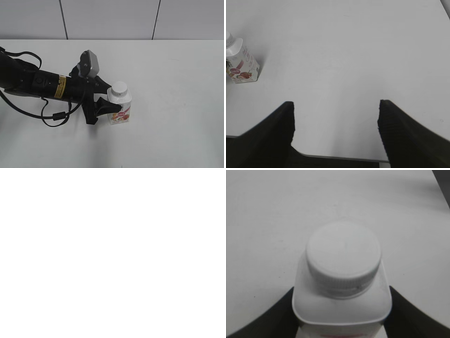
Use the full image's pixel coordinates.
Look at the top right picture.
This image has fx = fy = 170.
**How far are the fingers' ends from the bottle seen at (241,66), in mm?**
Around 340 millimetres.

